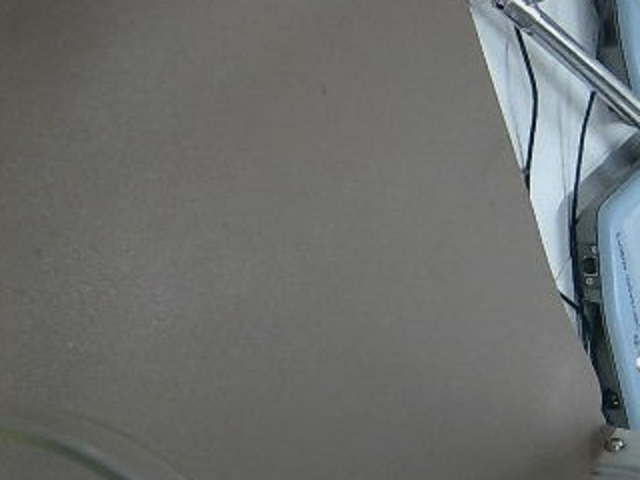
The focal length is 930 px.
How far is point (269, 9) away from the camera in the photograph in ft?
1.00

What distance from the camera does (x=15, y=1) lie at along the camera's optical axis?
227mm

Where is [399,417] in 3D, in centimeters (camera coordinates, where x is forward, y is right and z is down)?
(35.9, 2.9, 6.6)

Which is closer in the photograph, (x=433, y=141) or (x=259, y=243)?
(x=259, y=243)

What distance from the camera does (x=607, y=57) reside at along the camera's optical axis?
79.0 cm

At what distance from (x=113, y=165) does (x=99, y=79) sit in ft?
0.08

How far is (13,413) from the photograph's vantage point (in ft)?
0.74

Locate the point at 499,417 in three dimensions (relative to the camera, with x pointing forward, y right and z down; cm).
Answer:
(41.8, 7.6, 7.6)

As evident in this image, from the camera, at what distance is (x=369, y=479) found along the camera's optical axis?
344 mm

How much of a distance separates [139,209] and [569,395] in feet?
0.92

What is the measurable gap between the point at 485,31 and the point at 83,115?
448 mm

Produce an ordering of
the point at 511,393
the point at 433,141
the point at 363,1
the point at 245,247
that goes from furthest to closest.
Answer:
the point at 511,393, the point at 433,141, the point at 363,1, the point at 245,247

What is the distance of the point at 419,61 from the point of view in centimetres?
37.5

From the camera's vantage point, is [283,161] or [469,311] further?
[469,311]

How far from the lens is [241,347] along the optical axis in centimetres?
29.2

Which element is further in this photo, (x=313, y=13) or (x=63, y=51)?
(x=313, y=13)

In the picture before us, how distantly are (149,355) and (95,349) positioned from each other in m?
0.02

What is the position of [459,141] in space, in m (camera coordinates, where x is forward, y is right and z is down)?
(0.397, 0.058, -0.042)

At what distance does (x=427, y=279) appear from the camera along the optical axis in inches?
14.81

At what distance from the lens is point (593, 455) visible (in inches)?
19.11

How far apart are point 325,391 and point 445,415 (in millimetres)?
78

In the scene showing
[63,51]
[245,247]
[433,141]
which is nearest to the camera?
[63,51]

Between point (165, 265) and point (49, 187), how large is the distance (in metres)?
0.05
